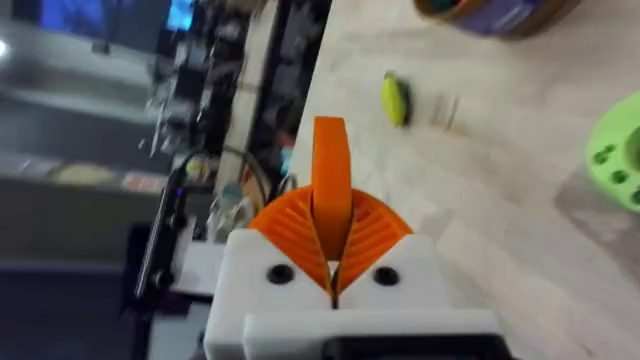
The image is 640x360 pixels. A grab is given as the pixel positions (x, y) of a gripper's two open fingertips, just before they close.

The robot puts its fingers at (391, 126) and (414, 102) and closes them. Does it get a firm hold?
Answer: Yes

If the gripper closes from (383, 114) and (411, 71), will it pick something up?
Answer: Yes

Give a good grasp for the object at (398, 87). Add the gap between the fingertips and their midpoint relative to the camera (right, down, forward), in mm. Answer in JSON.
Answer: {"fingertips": [[388, 120], [408, 72]], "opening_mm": 79, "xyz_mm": [113, -120, 563]}

